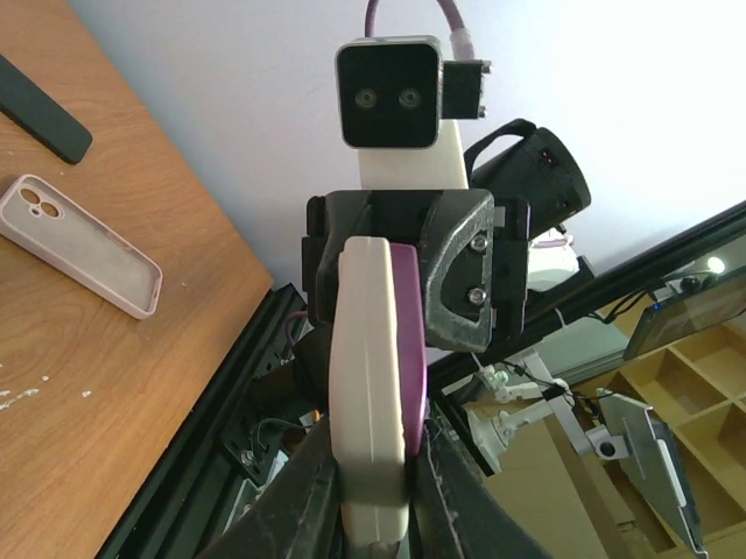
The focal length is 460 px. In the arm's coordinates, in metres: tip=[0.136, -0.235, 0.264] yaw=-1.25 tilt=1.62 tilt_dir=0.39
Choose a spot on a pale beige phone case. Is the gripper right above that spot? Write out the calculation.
Pale beige phone case: at (40, 218)
Going straight down, the gripper lands: below the image
Error right in the image ≈ -0.146 m
Error up in the image ≈ 0.302 m
Image right, in the arm's axes = (cos(yaw), sin(yaw)) = (cos(-1.25), sin(-1.25)) = (0.315, -0.949)
Image up, in the arm's axes = (-sin(yaw), cos(yaw)) = (0.949, 0.315)
Move = error right × image right + error up × image up = -0.146 × (0.315, -0.949) + 0.302 × (0.949, 0.315) = (0.241, 0.234) m
Goal = tip + move = (0.136, -0.235) + (0.241, 0.234) = (0.377, -0.001) m
Length of the move = √(0.241² + 0.234²) = 0.336 m
Lined up (within 0.02 m)? 0.336 ≥ 0.02, so no
